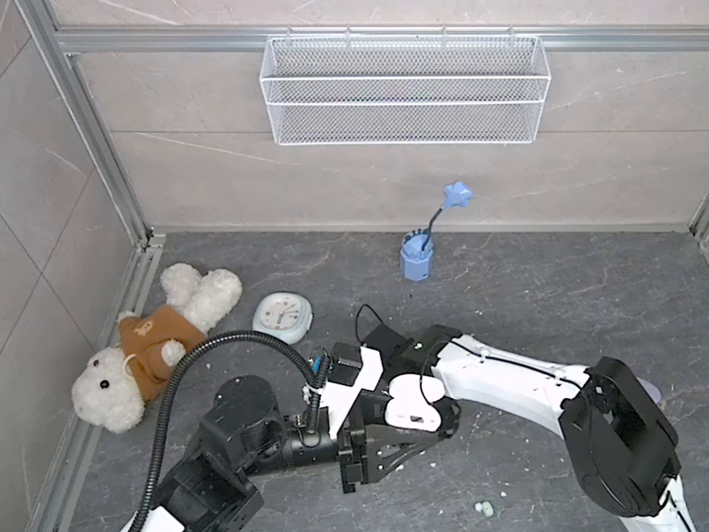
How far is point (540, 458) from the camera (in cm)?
92.3
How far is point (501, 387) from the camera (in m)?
0.62
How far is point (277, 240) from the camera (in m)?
1.22
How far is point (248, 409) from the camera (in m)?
0.53
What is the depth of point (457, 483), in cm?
89.6
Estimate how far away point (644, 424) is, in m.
0.58
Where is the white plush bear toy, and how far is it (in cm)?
(199, 301), 97.9 cm
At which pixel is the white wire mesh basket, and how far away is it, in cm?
(485, 98), 89.9 cm
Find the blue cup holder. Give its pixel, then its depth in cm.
(417, 254), 109.4 cm
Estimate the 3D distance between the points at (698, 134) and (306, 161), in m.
0.74
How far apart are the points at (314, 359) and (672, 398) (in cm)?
70.8
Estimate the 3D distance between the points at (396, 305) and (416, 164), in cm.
27.8
